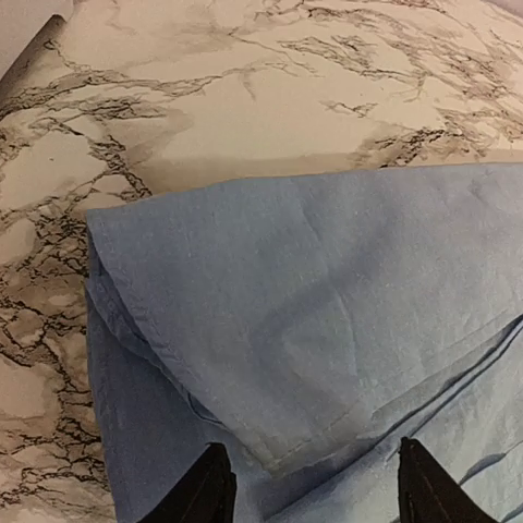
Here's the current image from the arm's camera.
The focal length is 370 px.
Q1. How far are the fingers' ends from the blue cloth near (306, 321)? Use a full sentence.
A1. The gap between the jaw tips and the blue cloth near (306, 321) is about 2 in.

